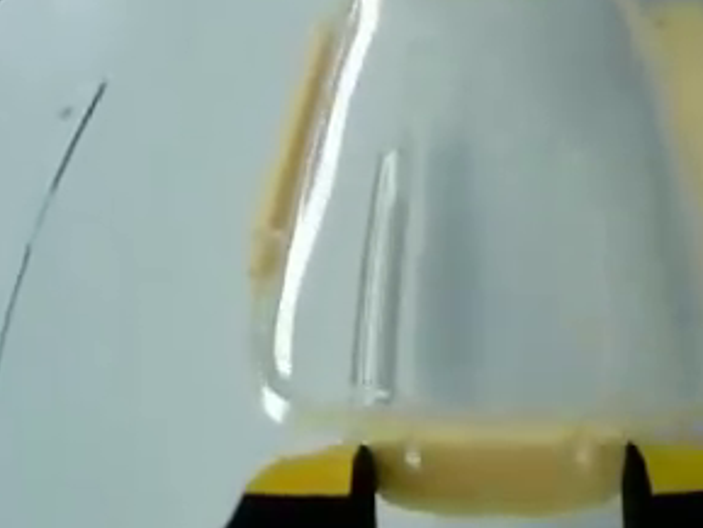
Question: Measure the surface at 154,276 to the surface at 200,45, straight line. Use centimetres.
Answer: 21.8 cm

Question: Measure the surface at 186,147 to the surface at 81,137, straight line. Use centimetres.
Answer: 13.9 cm

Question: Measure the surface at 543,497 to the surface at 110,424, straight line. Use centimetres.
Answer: 25.1 cm

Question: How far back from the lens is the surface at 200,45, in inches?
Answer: 16.0 in

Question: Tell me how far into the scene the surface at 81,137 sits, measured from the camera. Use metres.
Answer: 0.402 m

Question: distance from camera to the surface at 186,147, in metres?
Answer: 0.347 m

